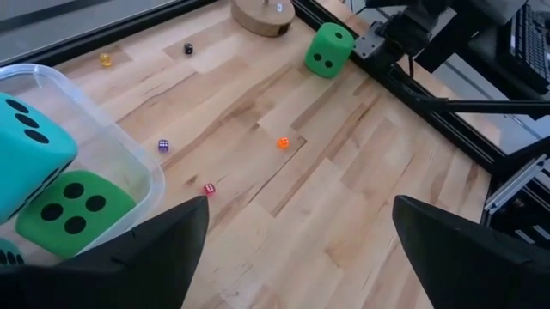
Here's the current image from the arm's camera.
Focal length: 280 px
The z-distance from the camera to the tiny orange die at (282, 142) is 48.3 cm.
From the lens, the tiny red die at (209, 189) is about 40.4 cm away.
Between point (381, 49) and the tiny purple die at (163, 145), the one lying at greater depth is point (381, 49).
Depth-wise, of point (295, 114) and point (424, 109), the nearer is point (295, 114).
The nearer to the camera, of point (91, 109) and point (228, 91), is point (91, 109).
